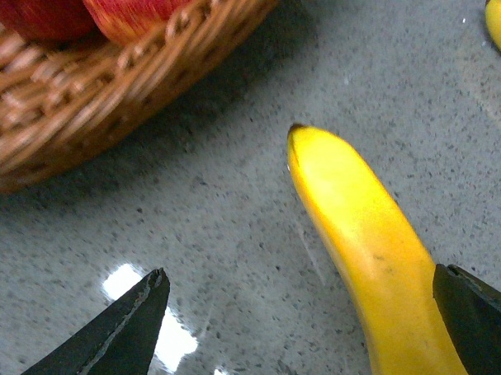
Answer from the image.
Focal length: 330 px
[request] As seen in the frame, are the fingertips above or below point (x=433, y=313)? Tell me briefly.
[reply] The fingertips appear above point (x=433, y=313) in the frame.
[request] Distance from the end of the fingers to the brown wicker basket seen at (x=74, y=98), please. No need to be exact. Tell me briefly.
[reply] 4 in from the fingertips.
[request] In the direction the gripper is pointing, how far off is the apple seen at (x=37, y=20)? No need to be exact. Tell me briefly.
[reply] That'd be 4 in.
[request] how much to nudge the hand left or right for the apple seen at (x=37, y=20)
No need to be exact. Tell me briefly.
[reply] 5 in left.
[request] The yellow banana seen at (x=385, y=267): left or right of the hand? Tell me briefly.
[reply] Right, no doubt.
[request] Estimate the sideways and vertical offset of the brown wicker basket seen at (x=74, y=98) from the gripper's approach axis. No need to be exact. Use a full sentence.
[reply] It's 3 in left and 2 in up in the gripper's frame.
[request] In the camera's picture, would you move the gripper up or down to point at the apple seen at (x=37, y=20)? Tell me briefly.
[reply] Up, in the image.
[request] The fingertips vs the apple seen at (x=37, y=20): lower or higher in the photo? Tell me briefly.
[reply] The fingertips are lower in the photo.
